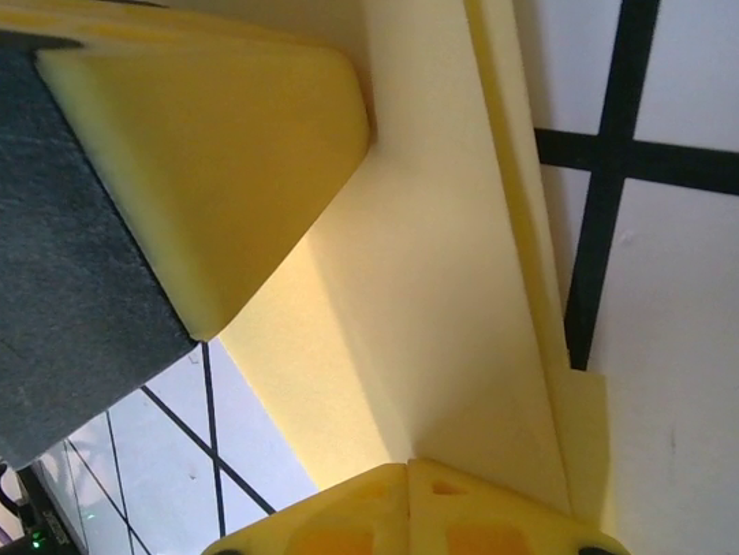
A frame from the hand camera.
What's the front-to-back distance from pixel (164, 222) to pixel (238, 421), relative to the camera?
A: 4.1 cm B: 2.0 cm C: 8.6 cm
C
Can you tell how far pixel (544, 472) is from the camera?
A: 7.2 cm B: 14.3 cm
A
Tell me if pixel (435, 205) is beyond 4 cm from the camera.
A: Yes B: No
A
Distance of pixel (164, 222) relative to pixel (238, 421)?
A: 9.7 cm B: 15.6 cm C: 6.1 cm
A
How far away does pixel (135, 41) sit from the point where this was shot?
A: 5.3 cm B: 7.7 cm
A
Given 9.6 cm, is pixel (486, 22) nearer the camera than that?
A: No B: Yes
B
Depth estimate for pixel (549, 170), please.
A: 8.8 cm B: 6.3 cm C: 4.5 cm D: 3.2 cm
B
Based on this photo, what's the distance between pixel (435, 205) and pixel (549, 170)? Report lengths in cm.
1.7 cm
